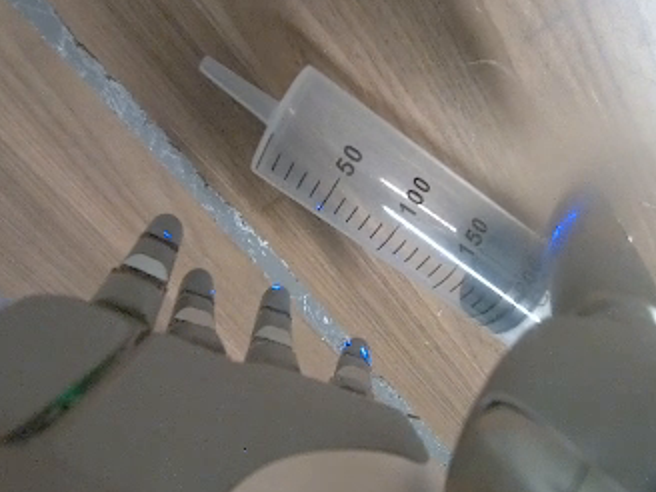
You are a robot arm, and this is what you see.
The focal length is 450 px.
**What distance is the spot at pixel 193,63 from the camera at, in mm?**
Approximately 217 mm

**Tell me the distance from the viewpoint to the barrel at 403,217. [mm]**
Approximately 179 mm

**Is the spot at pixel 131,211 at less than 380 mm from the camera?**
Yes

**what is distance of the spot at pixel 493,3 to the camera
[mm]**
Approximately 166 mm

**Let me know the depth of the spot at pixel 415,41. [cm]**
Approximately 18.2 cm

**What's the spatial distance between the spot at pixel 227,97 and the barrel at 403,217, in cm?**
Approximately 10.6 cm

